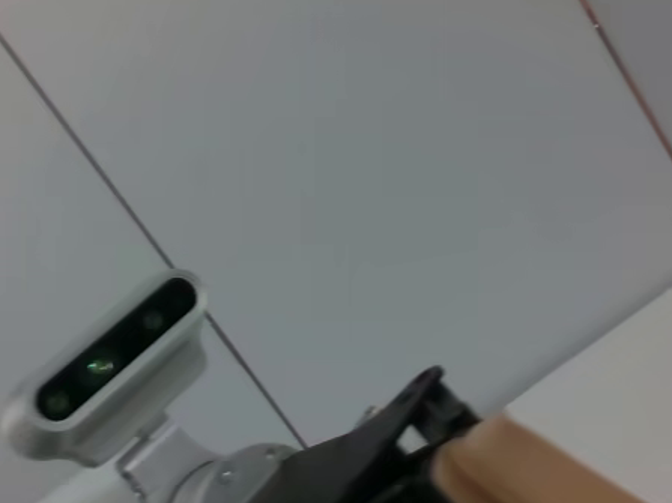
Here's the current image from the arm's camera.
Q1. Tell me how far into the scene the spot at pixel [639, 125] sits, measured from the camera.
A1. 80.9 centimetres

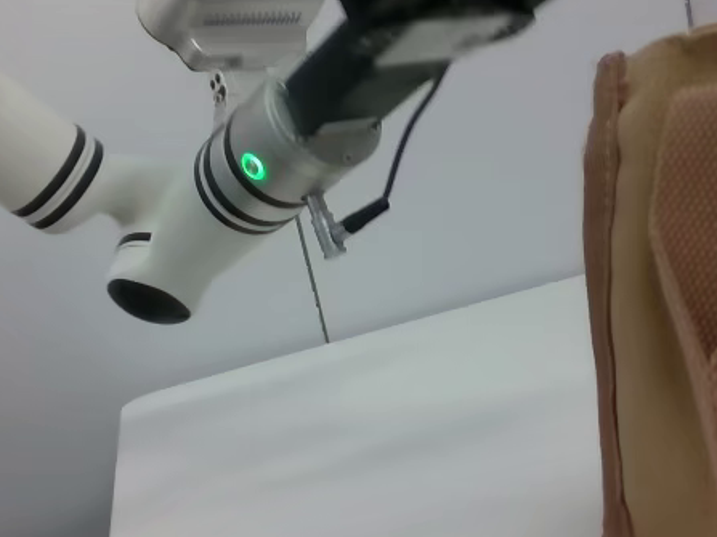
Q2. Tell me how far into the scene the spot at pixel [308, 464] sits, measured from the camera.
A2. 61.4 centimetres

